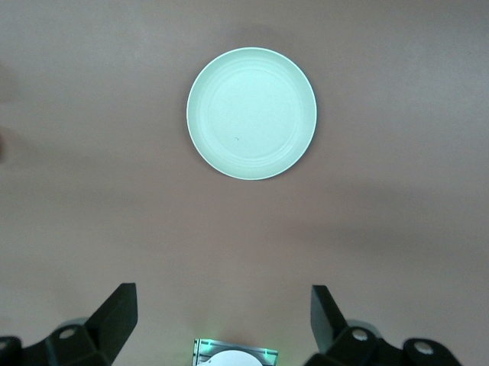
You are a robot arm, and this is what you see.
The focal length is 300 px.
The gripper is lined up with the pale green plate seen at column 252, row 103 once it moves 2.5cm right and 16.1cm up.
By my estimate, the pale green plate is 52.6cm from the camera.
